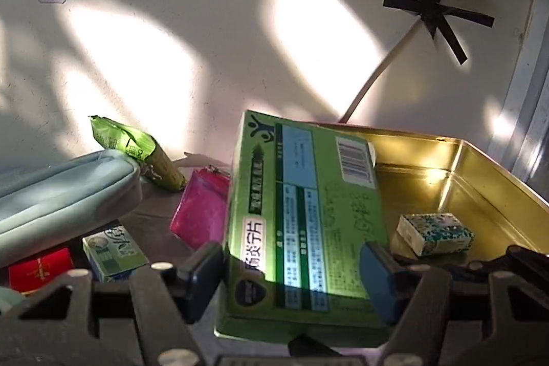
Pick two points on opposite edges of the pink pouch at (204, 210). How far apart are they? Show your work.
Physical span ~ 7.4 cm
Edges: (190, 246), (221, 171)
Span in pixels = sqrt((221 - 190)**2 + (246 - 171)**2) = 81 px
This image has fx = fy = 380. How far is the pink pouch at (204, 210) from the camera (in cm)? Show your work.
Depth = focal length * physical span / span in pixels = 380 * 7.4 / 81 = 34.7 cm
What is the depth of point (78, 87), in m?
0.400
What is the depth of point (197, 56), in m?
0.437
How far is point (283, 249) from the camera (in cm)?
15.1
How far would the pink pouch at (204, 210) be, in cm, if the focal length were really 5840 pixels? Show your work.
Depth = focal length * physical span / span in pixels = 5840 * 7.4 / 81 = 533.5 cm
